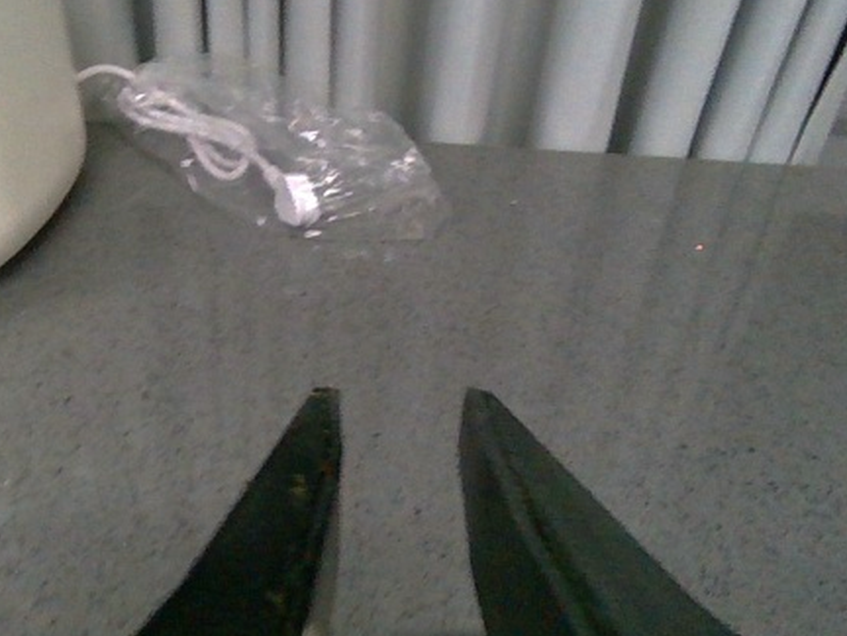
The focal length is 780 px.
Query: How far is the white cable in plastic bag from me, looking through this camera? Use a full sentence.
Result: The depth at the white cable in plastic bag is 53.0 cm.
